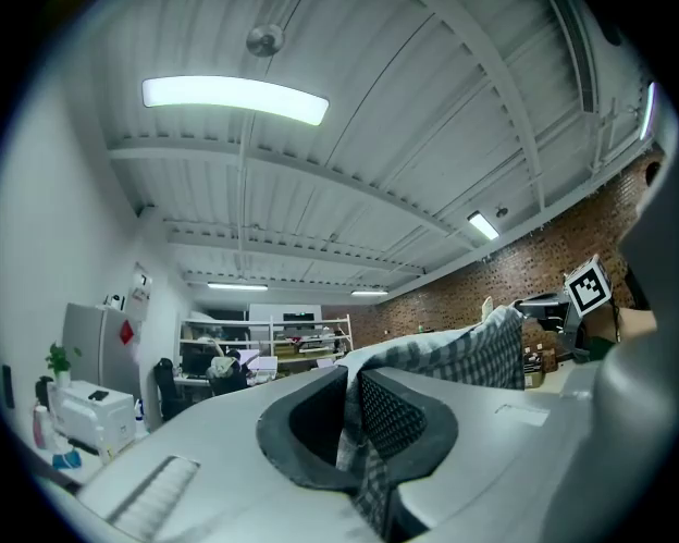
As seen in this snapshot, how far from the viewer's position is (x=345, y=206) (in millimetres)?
1986

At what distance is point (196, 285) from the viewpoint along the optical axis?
3234mm

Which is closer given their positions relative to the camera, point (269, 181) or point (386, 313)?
point (269, 181)

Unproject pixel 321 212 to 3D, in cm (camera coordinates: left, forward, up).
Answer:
(23.4, 205.9, 76.4)

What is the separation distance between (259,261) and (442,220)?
3.345 metres

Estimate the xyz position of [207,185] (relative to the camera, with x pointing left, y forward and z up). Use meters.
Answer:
(1.425, 1.392, 0.936)

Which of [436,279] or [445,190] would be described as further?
[436,279]

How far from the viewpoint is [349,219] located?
2.227 metres

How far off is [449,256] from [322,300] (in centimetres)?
366.6

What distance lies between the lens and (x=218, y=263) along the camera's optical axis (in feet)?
9.308

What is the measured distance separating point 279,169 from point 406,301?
455.8cm

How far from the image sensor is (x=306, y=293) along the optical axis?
454.3 cm

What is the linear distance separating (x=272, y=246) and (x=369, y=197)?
5.500 feet

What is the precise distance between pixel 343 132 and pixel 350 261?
221.4cm

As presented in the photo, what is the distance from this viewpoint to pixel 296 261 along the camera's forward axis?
3.190 metres

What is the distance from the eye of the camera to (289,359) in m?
3.047

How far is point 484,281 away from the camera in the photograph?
2.736 meters

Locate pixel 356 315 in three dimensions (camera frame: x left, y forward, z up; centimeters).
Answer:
(-70.6, 670.2, -183.7)

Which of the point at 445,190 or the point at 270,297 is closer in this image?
the point at 445,190

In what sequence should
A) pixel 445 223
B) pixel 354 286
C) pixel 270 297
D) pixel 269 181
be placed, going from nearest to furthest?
pixel 269 181, pixel 445 223, pixel 270 297, pixel 354 286

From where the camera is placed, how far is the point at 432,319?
12.358 ft

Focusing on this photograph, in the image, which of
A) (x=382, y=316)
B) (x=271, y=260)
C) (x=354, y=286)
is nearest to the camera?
(x=271, y=260)

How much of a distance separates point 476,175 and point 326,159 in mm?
1831
